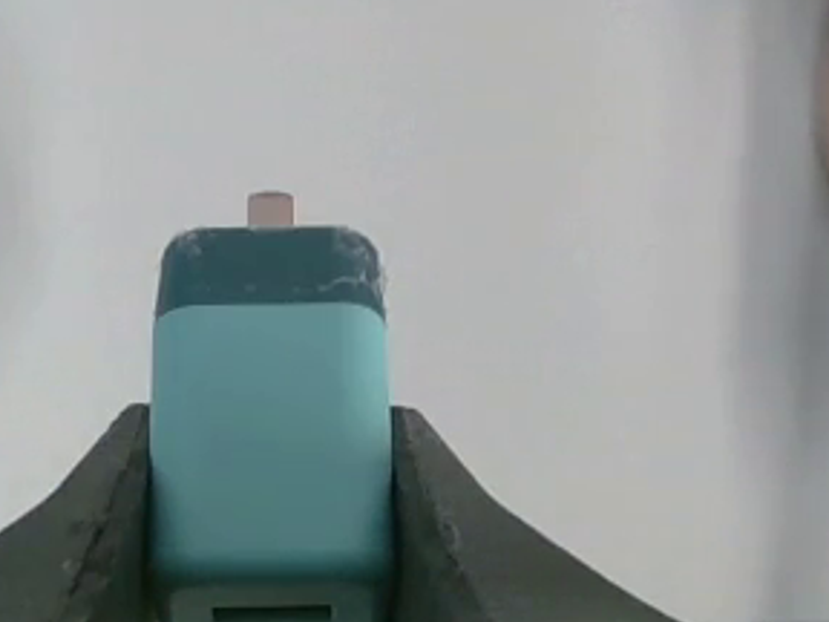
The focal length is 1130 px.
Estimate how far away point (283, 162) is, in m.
0.27
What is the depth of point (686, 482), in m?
0.40
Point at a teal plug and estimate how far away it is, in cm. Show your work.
Position in the image: (272, 367)
Opposite edges: (151, 457), (392, 457)
Size in the image = 392 - 151 = 241 px
Actual size ≈ 2.6 cm
Depth = focal length * actual size / size in the image = 1130 * 2.6 / 241 = 12.2 cm
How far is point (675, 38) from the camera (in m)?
0.38
